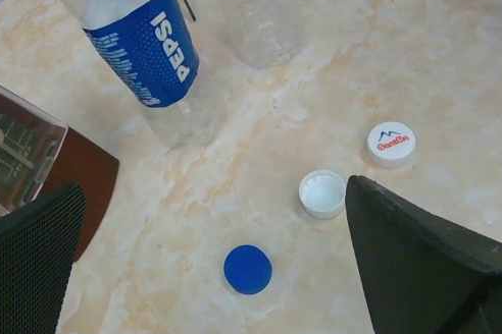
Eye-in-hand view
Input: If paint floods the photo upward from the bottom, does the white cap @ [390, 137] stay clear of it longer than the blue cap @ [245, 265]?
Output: Yes
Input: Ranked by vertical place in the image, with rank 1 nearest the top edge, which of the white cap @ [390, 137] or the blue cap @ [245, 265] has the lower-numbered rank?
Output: The white cap
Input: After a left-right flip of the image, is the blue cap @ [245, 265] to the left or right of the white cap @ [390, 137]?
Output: Right
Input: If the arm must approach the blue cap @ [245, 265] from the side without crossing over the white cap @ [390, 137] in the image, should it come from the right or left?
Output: Left
